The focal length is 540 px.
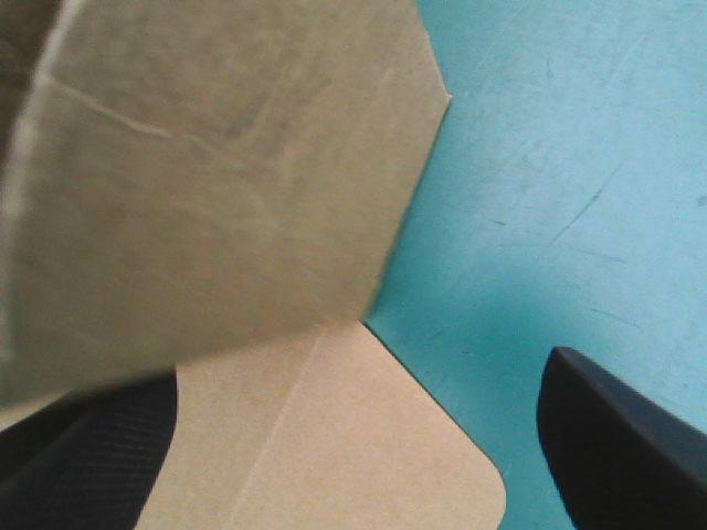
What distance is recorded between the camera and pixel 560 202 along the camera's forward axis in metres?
0.221

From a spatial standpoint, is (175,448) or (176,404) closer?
(176,404)

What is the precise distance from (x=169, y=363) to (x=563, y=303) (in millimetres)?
160

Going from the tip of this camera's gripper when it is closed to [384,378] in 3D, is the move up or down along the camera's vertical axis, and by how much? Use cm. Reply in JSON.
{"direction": "down", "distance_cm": 2.7}

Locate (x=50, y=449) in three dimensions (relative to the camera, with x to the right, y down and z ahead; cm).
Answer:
(-4.2, 2.9, 7.6)

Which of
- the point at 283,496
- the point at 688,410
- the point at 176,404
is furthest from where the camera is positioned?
the point at 283,496

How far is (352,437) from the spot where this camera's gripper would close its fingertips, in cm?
12.5

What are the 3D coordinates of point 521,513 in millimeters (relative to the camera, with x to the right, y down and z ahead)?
(67, 109, 218)

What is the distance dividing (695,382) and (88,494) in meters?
0.207

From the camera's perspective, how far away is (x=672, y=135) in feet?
0.697

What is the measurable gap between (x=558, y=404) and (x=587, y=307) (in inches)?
4.58

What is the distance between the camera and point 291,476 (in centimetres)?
24.1

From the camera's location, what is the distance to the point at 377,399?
0.234 m

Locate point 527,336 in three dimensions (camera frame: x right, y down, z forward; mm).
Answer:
(71, 39, 221)

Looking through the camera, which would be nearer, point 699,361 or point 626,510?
point 626,510

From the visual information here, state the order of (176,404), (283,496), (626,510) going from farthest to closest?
(283,496), (176,404), (626,510)

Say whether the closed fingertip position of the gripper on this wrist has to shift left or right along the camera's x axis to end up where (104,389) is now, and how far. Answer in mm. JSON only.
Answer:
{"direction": "left", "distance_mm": 44}

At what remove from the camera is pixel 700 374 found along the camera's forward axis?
0.671ft

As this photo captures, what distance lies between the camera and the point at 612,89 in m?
0.219

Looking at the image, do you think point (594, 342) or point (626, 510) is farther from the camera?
point (594, 342)

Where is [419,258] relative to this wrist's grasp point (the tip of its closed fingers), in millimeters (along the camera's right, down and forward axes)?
(27, -24, 112)

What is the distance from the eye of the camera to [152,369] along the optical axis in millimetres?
107

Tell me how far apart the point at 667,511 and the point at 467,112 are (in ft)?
0.596

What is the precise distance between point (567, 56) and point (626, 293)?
0.320ft

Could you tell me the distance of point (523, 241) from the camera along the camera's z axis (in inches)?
8.81

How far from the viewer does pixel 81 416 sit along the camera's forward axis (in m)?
0.086

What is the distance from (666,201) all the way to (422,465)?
143 mm
